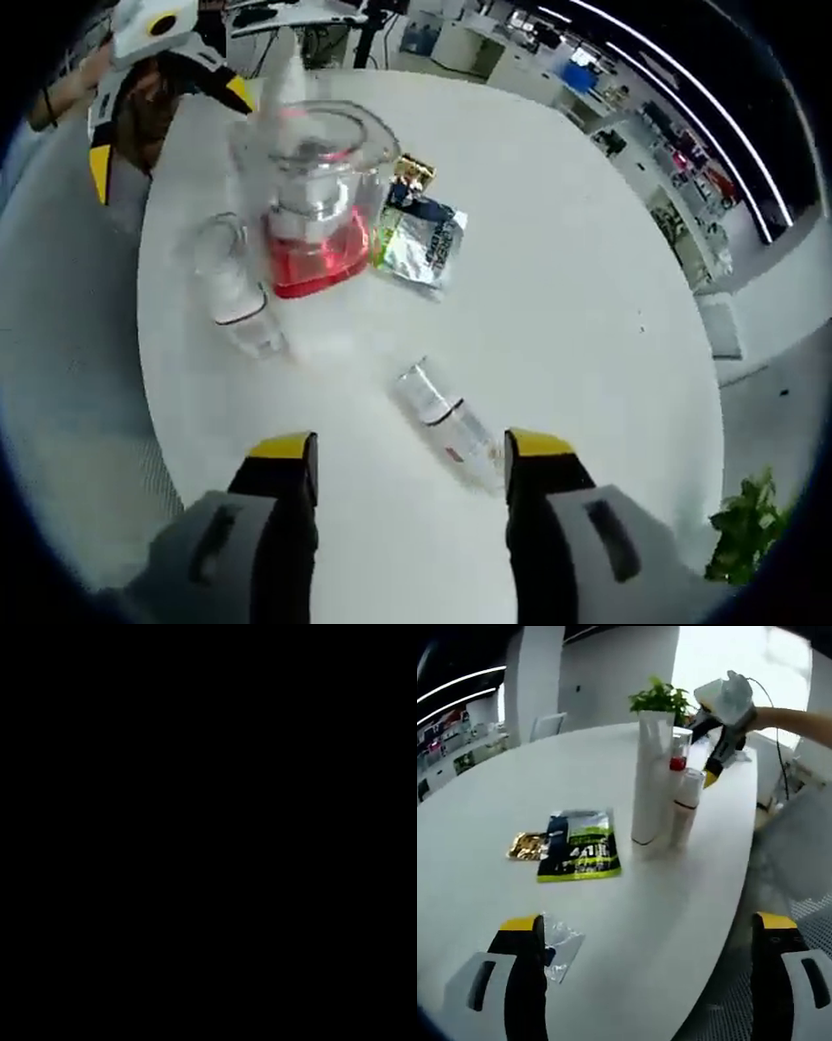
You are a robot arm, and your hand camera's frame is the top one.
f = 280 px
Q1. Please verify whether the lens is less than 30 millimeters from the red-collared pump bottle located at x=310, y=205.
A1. no

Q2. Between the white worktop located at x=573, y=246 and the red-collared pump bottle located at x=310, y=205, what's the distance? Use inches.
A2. 15.2 inches

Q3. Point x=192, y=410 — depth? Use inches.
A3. 5.6 inches

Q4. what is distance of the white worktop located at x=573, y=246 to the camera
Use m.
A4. 0.346 meters

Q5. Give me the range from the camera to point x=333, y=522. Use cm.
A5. 14.6 centimeters

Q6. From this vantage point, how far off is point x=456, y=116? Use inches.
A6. 16.0 inches

